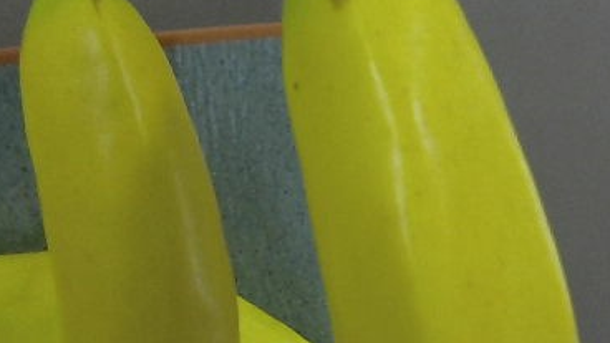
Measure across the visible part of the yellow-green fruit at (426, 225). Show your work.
Physical span ≈ 4.4 cm
Edges: (316, 244), (540, 207)
Span in pixels = √((540 − 316)² + (244 − 207)²) = 227 px
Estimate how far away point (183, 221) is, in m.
0.154
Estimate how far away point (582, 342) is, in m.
0.338
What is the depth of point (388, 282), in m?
0.137
